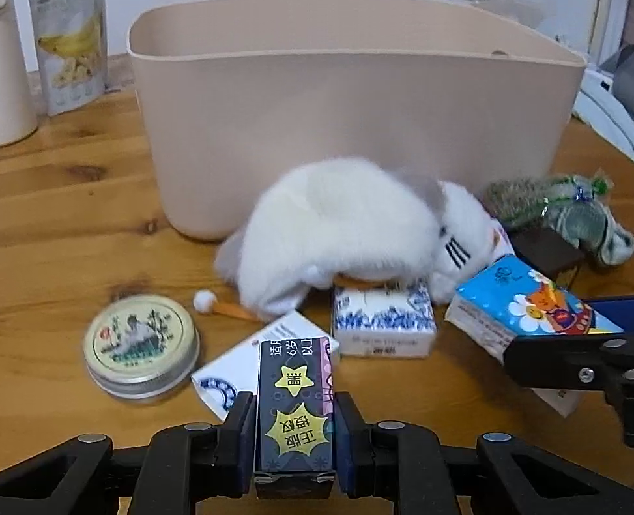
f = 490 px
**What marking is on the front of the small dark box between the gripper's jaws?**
It has yellow star-like shapes with writing on them.

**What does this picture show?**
A black gripper holds a small dark box over a wooden table, with a white plush item, a round tin, several small packs and a large beige tub beyond it.

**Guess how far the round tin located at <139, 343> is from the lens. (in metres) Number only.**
0.202

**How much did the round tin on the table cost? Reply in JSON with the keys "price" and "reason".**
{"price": null, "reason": "The photo doesn't show what the tin cost."}

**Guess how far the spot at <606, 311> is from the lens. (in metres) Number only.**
0.181

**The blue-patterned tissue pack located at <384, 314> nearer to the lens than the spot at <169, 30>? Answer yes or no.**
yes

